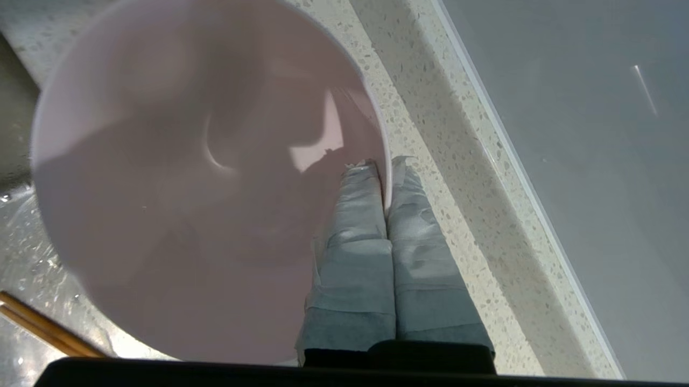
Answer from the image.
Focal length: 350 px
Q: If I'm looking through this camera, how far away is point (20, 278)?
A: 301 millimetres from the camera.
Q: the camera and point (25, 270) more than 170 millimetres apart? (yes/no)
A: yes
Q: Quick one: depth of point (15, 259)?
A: Maybe 300 millimetres.
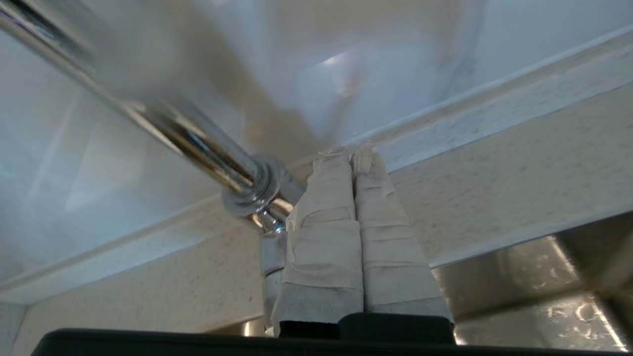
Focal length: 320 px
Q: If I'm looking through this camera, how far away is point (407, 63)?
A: 210 millimetres from the camera.
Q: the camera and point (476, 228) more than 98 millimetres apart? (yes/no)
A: yes
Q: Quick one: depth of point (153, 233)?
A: Maybe 318 millimetres.
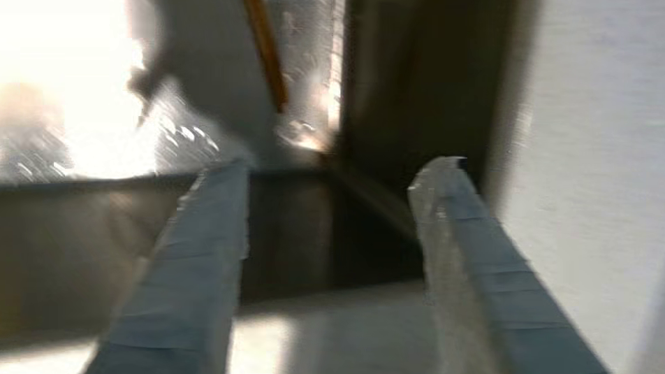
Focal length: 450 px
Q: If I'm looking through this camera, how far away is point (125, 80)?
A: 368 millimetres from the camera.
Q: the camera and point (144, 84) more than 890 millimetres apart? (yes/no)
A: no
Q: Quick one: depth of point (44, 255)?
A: Maybe 288 millimetres.
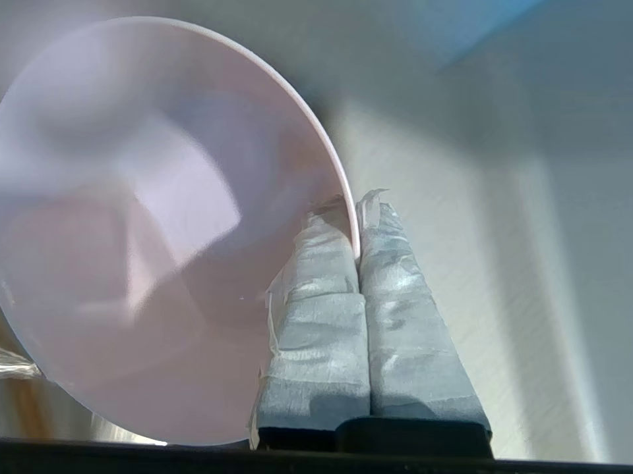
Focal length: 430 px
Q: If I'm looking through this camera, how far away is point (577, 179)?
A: 321 millimetres from the camera.
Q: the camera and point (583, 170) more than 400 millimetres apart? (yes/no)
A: no
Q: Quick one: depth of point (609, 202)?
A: Maybe 306 millimetres.
